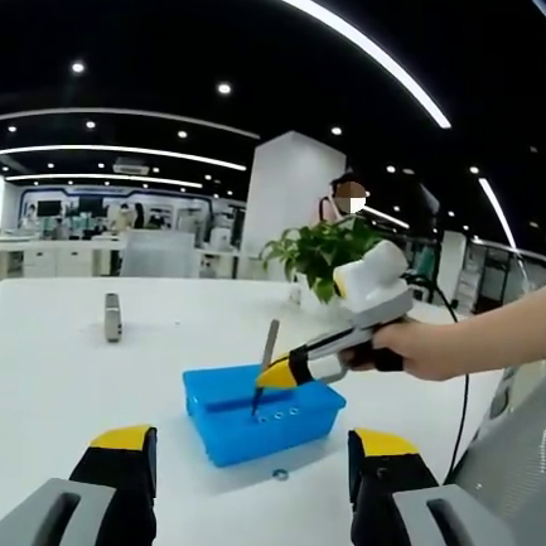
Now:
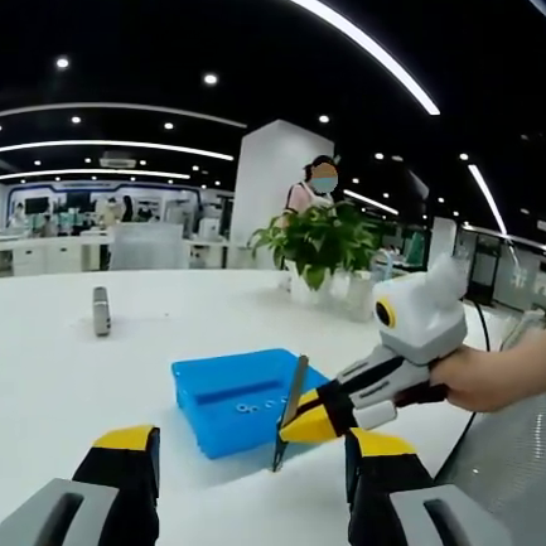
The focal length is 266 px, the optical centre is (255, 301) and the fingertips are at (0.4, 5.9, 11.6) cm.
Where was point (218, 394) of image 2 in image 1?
[228, 403]
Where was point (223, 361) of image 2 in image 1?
[234, 371]
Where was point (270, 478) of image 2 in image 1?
[278, 486]
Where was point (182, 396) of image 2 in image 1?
[192, 404]
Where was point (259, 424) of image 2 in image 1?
[267, 434]
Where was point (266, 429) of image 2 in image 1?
[274, 438]
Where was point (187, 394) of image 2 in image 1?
[197, 402]
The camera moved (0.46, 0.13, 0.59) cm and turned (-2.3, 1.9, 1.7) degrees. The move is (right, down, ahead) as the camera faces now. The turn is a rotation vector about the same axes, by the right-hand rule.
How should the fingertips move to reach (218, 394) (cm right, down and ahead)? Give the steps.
Match in image 1: (228, 403)
Lens distortion: small
With the camera's turn undone = (228, 403) rotated by (2.3, -1.9, -1.7) degrees = (222, 392)
Parallax in x = 222 - 218 = 4 px, too small to triangulate
Depth: about 33.1 cm
Right of the camera: about -4.8 cm
Down from the camera: about 12.1 cm
From the fingertips = (right, down, depth) - fingertips = (-4.8, 12.1, 33.1) - (0.4, 5.9, 11.6) = (-5.2, 6.2, 21.5) cm
Would the fingertips close on that exact spot? no
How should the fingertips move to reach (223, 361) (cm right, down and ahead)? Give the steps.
Match in image 1: (234, 371)
Lens distortion: small
With the camera's turn undone = (234, 371) rotated by (2.3, -1.9, -1.7) degrees = (227, 361)
Parallax in x = 227 - 223 = 4 px, too small to triangulate
Depth: about 33.2 cm
Right of the camera = (x - centre x) * depth / focal length = (223 - 255) * 33.2 / 266 = -4.0 cm
Down from the camera = (y - centre y) * depth / focal length = (361 - 301) * 33.2 / 266 = 7.5 cm
From the fingertips = (right, down, depth) - fingertips = (-4.0, 7.5, 33.2) - (0.4, 5.9, 11.6) = (-4.4, 1.6, 21.6) cm
Would the fingertips close on that exact spot? no
